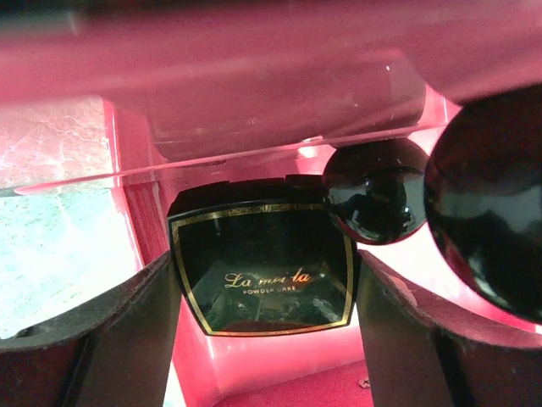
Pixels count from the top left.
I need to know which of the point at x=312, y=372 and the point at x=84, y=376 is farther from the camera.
the point at x=312, y=372
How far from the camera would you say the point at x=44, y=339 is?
6.1 centimetres
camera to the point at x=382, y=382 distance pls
10.7 centimetres
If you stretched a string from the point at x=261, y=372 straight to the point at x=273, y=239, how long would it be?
10.4 centimetres
